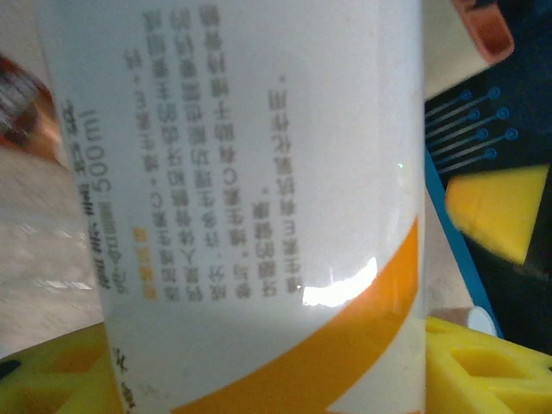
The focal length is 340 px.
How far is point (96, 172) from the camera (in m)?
0.05
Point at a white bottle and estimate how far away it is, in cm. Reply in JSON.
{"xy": [259, 172], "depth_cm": 4.6}
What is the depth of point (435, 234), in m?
0.57
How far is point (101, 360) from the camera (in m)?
0.06
